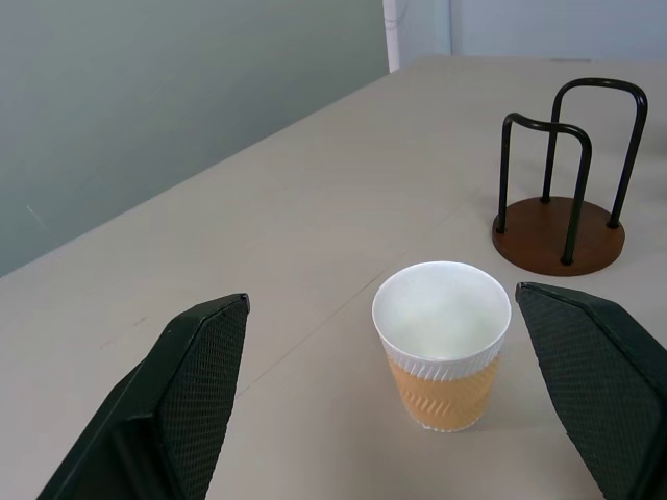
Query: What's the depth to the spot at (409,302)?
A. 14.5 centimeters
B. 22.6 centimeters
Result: B
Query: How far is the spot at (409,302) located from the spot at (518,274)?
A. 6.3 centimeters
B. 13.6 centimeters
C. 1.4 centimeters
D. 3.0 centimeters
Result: B
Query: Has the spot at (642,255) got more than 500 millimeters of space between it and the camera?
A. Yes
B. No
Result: B
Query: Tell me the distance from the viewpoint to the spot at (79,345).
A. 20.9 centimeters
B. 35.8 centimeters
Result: B
